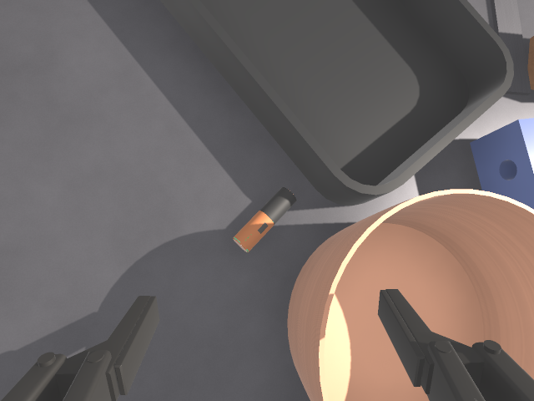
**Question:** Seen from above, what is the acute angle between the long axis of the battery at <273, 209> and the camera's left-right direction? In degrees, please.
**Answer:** about 47°

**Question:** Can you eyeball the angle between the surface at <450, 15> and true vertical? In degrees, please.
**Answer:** about 0°

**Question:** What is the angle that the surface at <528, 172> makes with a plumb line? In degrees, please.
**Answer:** about 1°

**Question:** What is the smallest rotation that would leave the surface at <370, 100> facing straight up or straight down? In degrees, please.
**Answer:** about 0°

